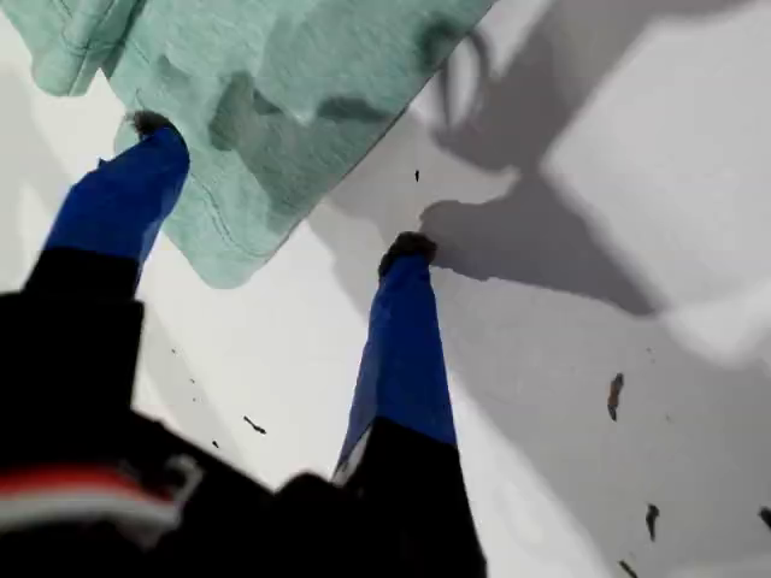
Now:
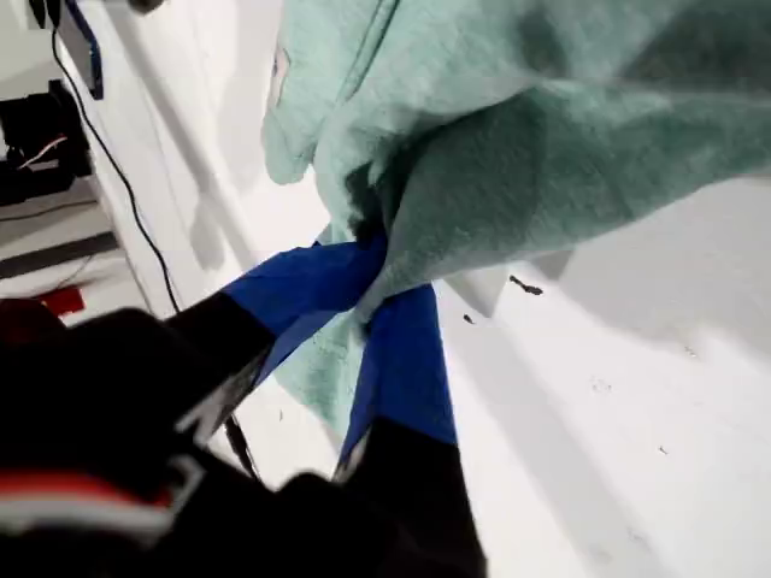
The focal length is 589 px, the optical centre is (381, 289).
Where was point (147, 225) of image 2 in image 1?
out of view
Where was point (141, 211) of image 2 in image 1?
out of view
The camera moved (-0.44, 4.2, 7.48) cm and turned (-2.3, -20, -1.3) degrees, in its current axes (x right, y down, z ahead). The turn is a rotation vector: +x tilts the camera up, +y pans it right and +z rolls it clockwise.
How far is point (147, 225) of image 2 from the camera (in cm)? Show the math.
Same point in image 1: out of view, so can't triangulate
Depth by eye: about 57.3 cm
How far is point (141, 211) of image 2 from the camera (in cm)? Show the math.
Same point in image 1: out of view, so can't triangulate
Depth by eye: about 57.0 cm
